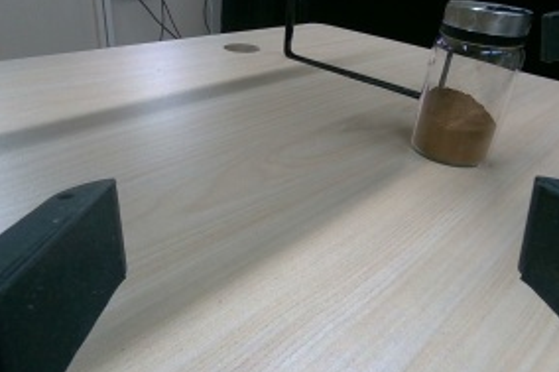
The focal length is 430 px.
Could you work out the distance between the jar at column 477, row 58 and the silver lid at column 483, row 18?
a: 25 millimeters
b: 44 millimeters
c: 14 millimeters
a

